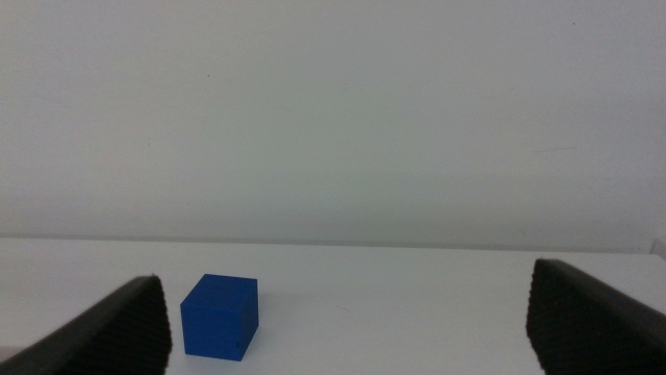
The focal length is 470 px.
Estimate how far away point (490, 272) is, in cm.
56.1
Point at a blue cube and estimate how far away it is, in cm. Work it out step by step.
Pixel: (221, 303)
Endpoints: (181, 313), (257, 321)
Size in the image = √((257 − 181)² + (321 − 313)²) = 76 px
Actual size ≈ 7.0 cm
Distance from the camera = focal length × actual size / size in the image = 470 × 7.0 / 76 = 43.3 cm
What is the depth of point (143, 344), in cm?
10.7
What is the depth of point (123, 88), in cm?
58.3
